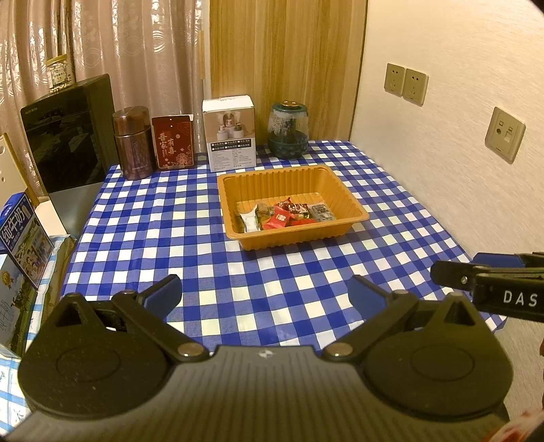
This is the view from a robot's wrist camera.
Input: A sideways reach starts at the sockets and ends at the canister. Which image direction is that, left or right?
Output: Left
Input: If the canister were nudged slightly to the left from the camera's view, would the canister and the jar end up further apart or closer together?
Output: Further apart
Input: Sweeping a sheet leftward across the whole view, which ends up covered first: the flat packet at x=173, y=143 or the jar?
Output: The jar
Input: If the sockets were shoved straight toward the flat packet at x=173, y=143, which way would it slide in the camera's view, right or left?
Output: Left
